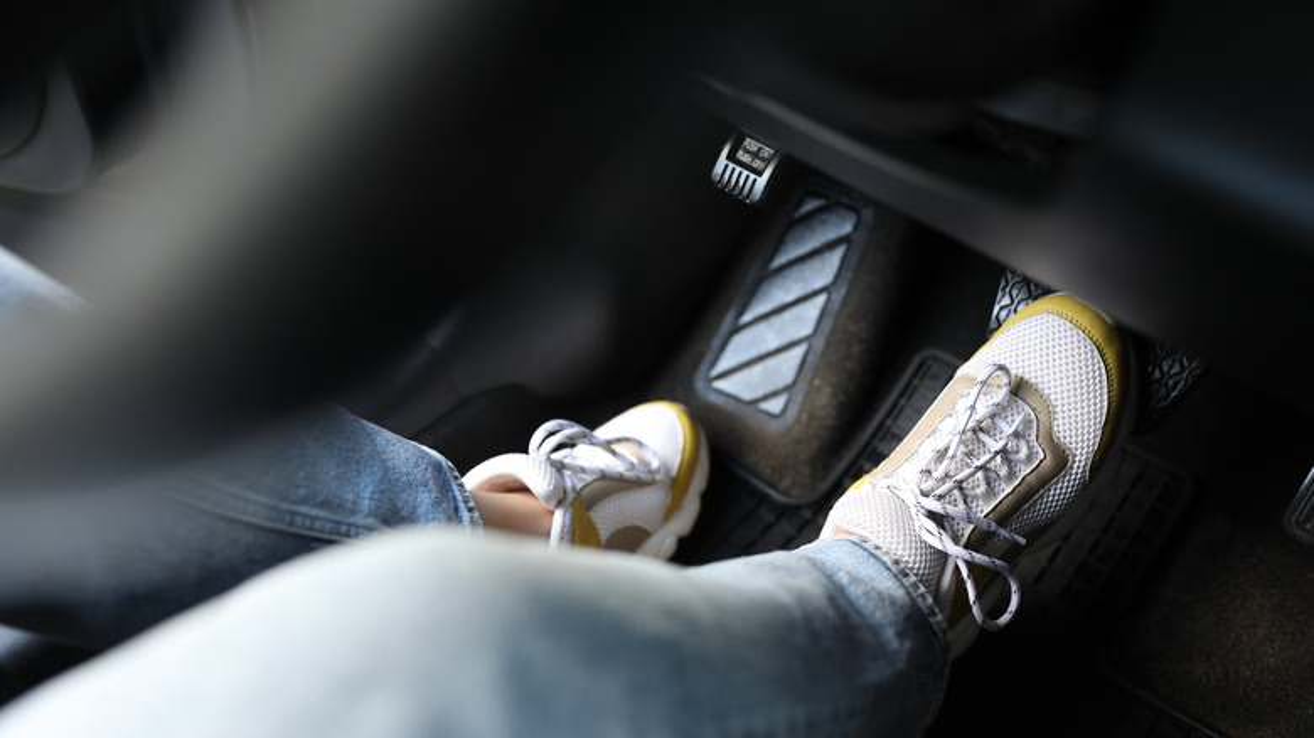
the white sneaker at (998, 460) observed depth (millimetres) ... 866
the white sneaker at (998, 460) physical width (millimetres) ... 113
